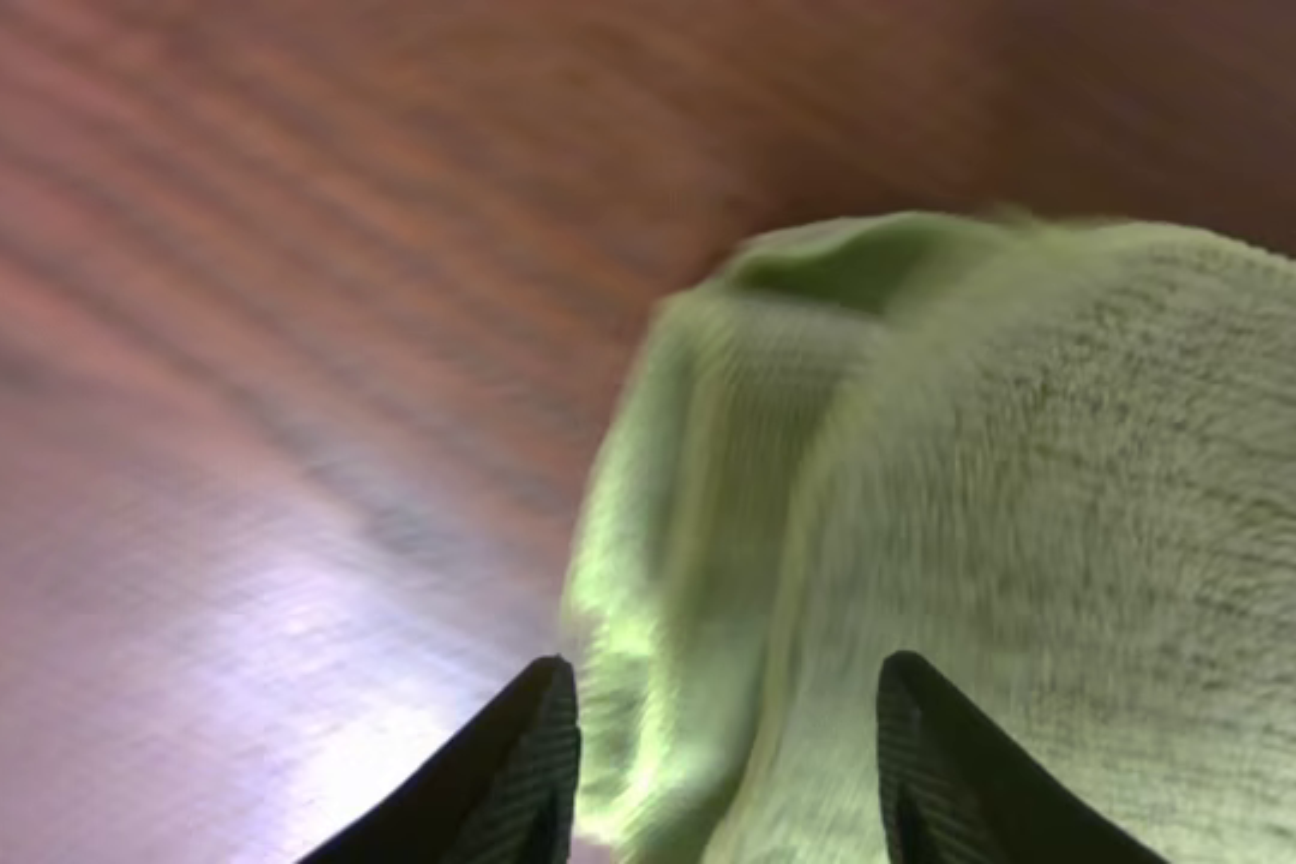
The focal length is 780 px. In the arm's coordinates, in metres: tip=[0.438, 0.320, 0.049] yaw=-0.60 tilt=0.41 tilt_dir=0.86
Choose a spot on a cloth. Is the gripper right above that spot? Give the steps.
Cloth: pixel (1078, 457)
Spot straight below the gripper: (704, 608)
Error right in the image ≈ 0.071 m
Error up in the image ≈ 0.029 m
Image right, in the arm's axes = (cos(yaw), sin(yaw)) = (cos(-0.60), sin(-0.60)) = (0.825, -0.565)
Image up, in the arm's axes = (-sin(yaw), cos(yaw)) = (0.565, 0.825)
Move = error right × image right + error up × image up = 0.071 × (0.825, -0.565) + 0.029 × (0.565, 0.825) = (0.075, -0.016) m
Goal = tip + move = (0.438, 0.320) + (0.075, -0.016) = (0.513, 0.304) m
Length of the move = √(0.075² + (-0.016)²) = 0.077 m
Lined up (within 0.02 m)? 0.077 ≥ 0.02, so no
